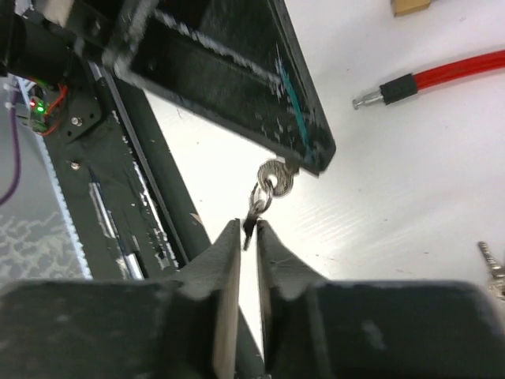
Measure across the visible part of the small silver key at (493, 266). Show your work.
Real span ≈ 4.0 cm
Opposite edges: (488, 245), (502, 300)
Apparent span = √((502 − 488)² + (300 − 245)²) = 57 px
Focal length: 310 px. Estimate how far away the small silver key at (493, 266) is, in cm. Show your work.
Distance from the camera = focal length × real span ÷ apparent span = 310 × 4.0 ÷ 57 = 21.8 cm
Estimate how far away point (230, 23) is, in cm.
10.4
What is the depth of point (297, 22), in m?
0.284
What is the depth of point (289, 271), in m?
0.085
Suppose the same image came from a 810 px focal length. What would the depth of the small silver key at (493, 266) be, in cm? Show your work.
Distance from the camera = focal length × real span ÷ apparent span = 810 × 4.0 ÷ 57 = 56.8 cm
